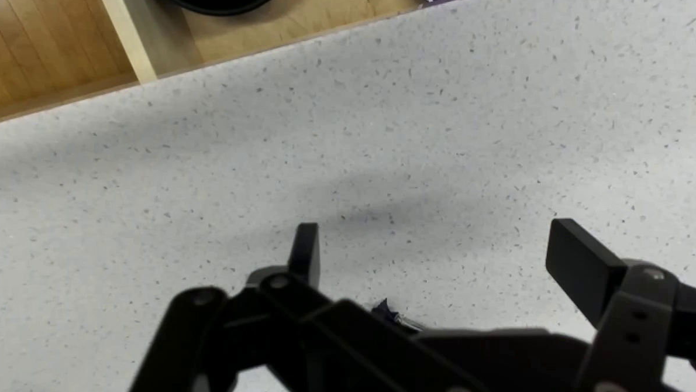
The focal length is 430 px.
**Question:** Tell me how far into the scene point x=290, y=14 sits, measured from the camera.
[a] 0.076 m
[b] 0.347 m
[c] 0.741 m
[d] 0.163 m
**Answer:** [b]

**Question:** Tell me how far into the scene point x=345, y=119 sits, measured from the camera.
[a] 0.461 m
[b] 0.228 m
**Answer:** [b]

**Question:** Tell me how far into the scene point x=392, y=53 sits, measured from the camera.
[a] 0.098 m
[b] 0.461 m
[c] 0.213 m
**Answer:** [c]

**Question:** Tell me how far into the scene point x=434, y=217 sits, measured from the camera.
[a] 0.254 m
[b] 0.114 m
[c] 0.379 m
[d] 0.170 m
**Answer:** [a]

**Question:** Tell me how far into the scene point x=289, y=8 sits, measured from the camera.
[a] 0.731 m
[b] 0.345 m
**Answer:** [b]

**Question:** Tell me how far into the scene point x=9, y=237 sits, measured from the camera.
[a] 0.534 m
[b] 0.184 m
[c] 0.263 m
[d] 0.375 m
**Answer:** [c]

